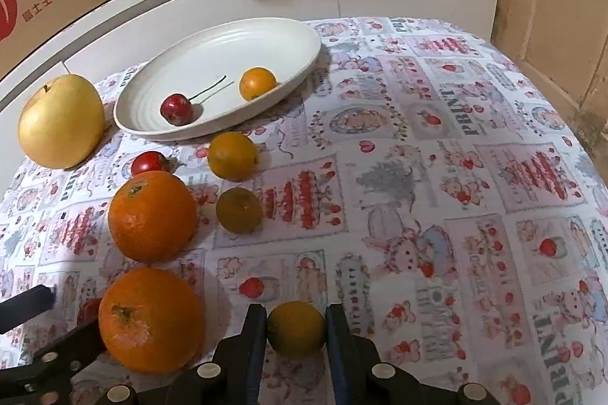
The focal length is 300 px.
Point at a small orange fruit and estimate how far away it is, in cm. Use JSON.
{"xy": [234, 156], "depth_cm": 16.8}
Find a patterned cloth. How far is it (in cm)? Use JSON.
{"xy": [428, 197], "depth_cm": 15.3}
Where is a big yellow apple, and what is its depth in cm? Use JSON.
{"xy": [61, 123], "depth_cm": 18.5}
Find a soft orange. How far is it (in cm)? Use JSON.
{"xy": [151, 321], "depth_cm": 11.0}
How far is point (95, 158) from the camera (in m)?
0.227
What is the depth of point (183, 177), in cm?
19.5
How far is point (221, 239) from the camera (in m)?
0.164
